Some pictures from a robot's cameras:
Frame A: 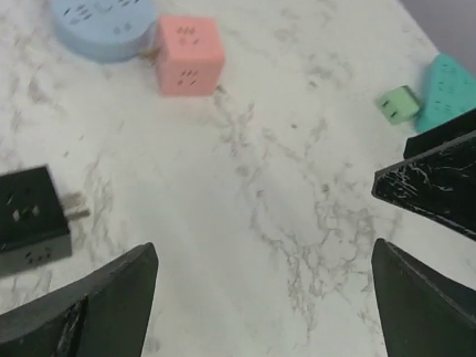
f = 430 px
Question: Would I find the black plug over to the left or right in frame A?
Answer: left

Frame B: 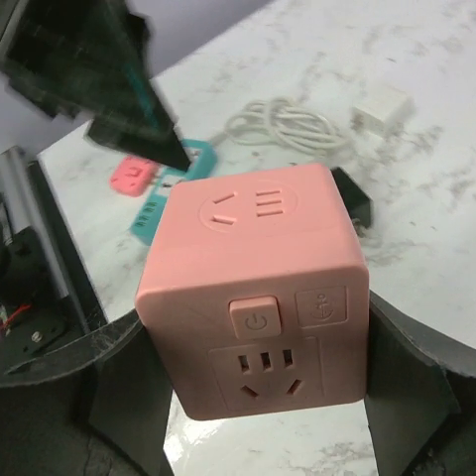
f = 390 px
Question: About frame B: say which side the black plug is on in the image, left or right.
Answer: right

